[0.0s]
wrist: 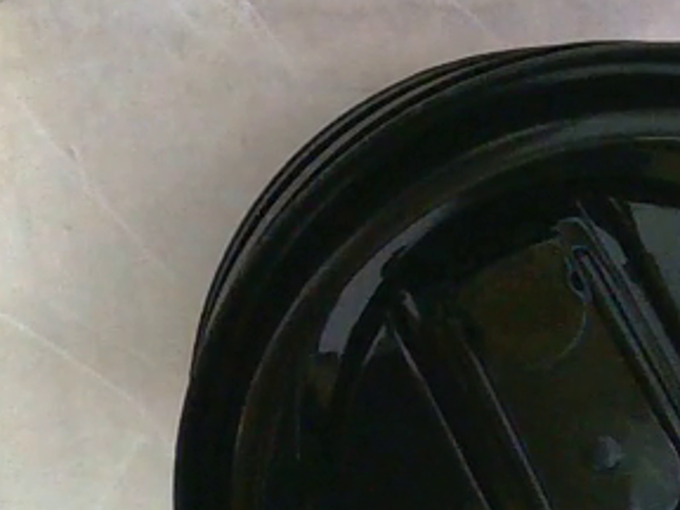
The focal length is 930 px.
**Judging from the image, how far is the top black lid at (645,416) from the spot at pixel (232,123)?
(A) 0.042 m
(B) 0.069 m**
B

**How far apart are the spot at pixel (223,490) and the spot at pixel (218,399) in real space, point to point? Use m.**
0.010 m

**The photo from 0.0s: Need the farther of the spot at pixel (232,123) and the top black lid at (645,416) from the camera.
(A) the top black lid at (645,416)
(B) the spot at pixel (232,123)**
B

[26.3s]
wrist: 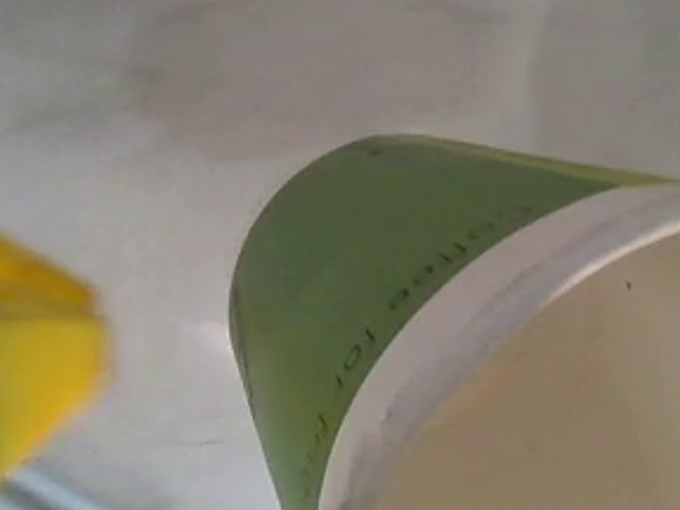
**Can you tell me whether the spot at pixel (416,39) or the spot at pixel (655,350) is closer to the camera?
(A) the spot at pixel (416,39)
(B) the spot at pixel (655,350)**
B

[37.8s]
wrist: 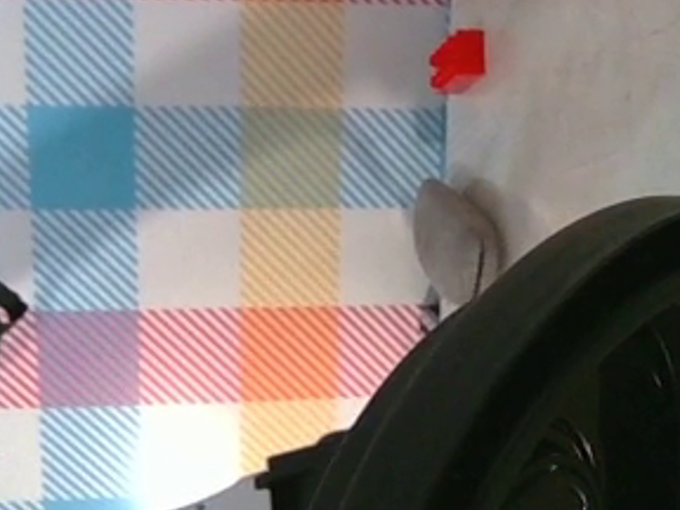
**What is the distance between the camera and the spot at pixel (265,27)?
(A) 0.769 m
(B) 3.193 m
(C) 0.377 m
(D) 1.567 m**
A

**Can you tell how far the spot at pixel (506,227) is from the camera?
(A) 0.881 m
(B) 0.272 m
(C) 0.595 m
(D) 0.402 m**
C

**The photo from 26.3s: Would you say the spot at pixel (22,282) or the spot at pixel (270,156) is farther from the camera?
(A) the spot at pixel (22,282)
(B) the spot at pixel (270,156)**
B

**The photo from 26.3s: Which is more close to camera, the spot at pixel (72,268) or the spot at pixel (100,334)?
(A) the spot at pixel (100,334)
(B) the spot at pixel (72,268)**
A

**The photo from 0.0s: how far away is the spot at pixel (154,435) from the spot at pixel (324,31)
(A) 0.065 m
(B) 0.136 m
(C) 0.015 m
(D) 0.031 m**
A

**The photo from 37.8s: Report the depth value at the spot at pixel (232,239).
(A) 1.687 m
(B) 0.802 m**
B

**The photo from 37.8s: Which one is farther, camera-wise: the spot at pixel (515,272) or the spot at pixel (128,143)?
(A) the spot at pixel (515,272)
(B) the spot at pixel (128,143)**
B

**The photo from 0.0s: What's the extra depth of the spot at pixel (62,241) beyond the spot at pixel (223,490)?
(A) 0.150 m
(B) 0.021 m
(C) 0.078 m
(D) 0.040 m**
D

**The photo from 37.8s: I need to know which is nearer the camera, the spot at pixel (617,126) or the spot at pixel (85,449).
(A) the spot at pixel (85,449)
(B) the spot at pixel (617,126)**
B

